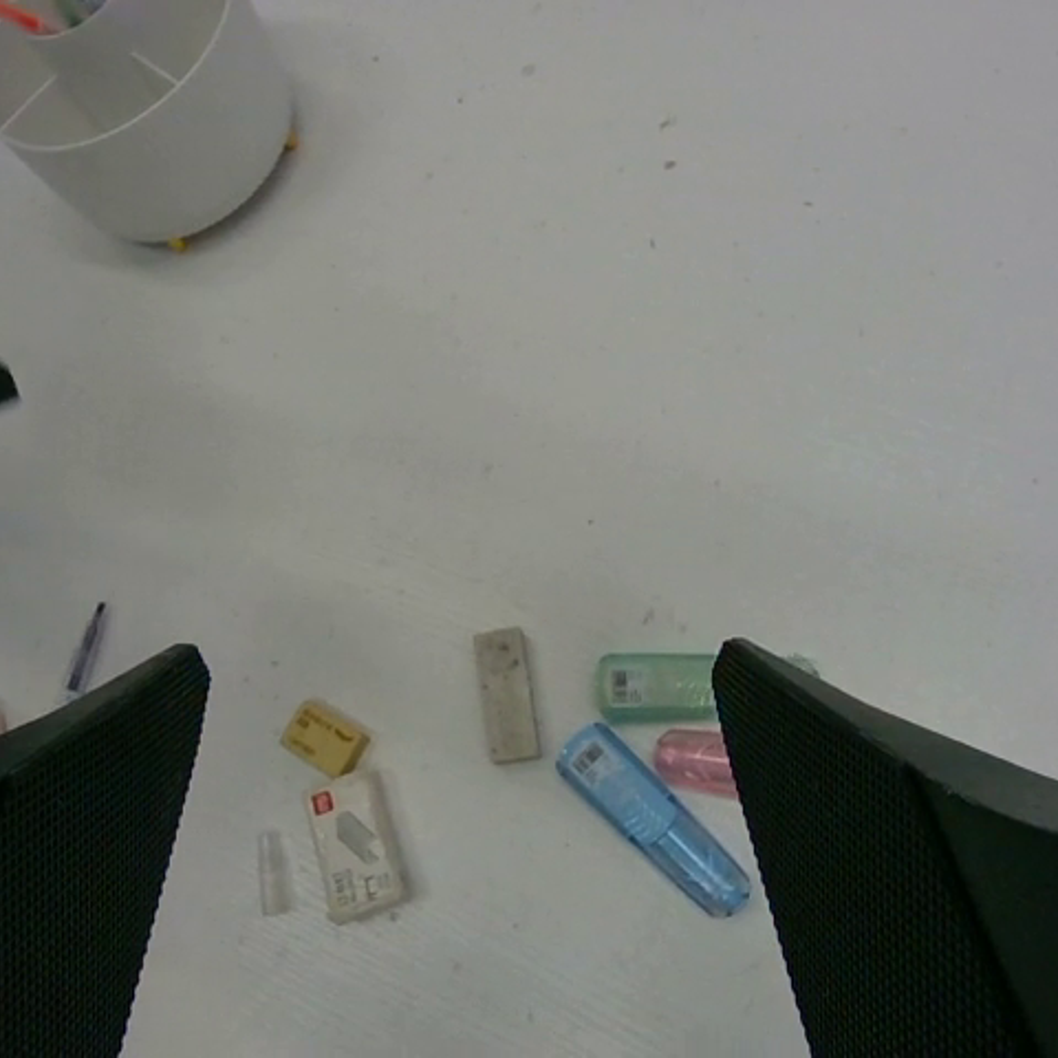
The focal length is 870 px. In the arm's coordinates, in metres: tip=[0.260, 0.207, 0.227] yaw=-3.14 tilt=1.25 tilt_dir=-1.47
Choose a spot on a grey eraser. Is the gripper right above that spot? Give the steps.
Grey eraser: at (505, 691)
Spot straight below the gripper: (613, 768)
Offset right in the picture ≈ -0.043 m
Offset up in the picture ≈ 0.032 m
Picture right, in the arm's axes = (cos(yaw), sin(yaw)) = (cos(-3.14), sin(-3.14)) = (-1.000, -0.002)
Picture up, in the arm's axes = (-sin(yaw), cos(yaw)) = (0.002, -1.000)
Move = offset right × picture right + offset up × picture up = -0.043 × (-1.000, -0.002) + 0.032 × (0.002, -1.000) = (0.043, -0.032) m
New position = tip + move = (0.260, 0.207) + (0.043, -0.032) = (0.303, 0.175) m
Distance to move = √(0.043² + (-0.032)²) = 0.054 m
Lined up (within 0.02 m)? 0.054 ≥ 0.02, so no
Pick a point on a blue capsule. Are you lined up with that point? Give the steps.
Blue capsule: at (651, 816)
Spot straight below the gripper: (613, 768)
Offset right in the picture ≈ 0.013 m
Offset up in the picture ≈ -0.018 m
Picture right, in the arm's axes = (cos(yaw), sin(yaw)) = (cos(-3.14), sin(-3.14)) = (-1.000, -0.002)
Picture up, in the arm's axes = (-sin(yaw), cos(yaw)) = (0.002, -1.000)
Move = offset right × picture right + offset up × picture up = 0.013 × (-1.000, -0.002) + (-0.018) × (0.002, -1.000) = (-0.013, 0.018) m
New position = tip + move = (0.260, 0.207) + (-0.013, 0.018) = (0.247, 0.225) m
Distance to move = √((-0.013)² + 0.018²) = 0.022 m
Lined up (within 0.02 m)? 0.022 ≥ 0.02, so no
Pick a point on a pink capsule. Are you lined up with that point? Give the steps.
Pink capsule: at (691, 759)
Spot straight below the gripper: (613, 768)
Offset right in the picture ≈ 0.029 m
Offset up in the picture ≈ 0.003 m
Picture right, in the arm's axes = (cos(yaw), sin(yaw)) = (cos(-3.14), sin(-3.14)) = (-1.000, -0.002)
Picture up, in the arm's axes = (-sin(yaw), cos(yaw)) = (0.002, -1.000)
Move = offset right × picture right + offset up × picture up = 0.029 × (-1.000, -0.002) + 0.003 × (0.002, -1.000) = (-0.029, -0.003) m
New position = tip + move = (0.260, 0.207) + (-0.029, -0.003) = (0.231, 0.204) m
Distance to move = √((-0.029)² + (-0.003)²) = 0.029 m
Lined up (within 0.02 m)? 0.029 ≥ 0.02, so no
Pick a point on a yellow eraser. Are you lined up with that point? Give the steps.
Yellow eraser: at (325, 732)
Spot straight below the gripper: (613, 768)
Offset right in the picture ≈ -0.122 m
Offset up in the picture ≈ 0.017 m
Picture right, in the arm's axes = (cos(yaw), sin(yaw)) = (cos(-3.14), sin(-3.14)) = (-1.000, -0.002)
Picture up, in the arm's axes = (-sin(yaw), cos(yaw)) = (0.002, -1.000)
Move = offset right × picture right + offset up × picture up = -0.122 × (-1.000, -0.002) + 0.017 × (0.002, -1.000) = (0.122, -0.017) m
New position = tip + move = (0.260, 0.207) + (0.122, -0.017) = (0.382, 0.190) m
Distance to move = √(0.122² + (-0.017)²) = 0.123 m
Lined up (within 0.02 m)? 0.123 ≥ 0.02, so no
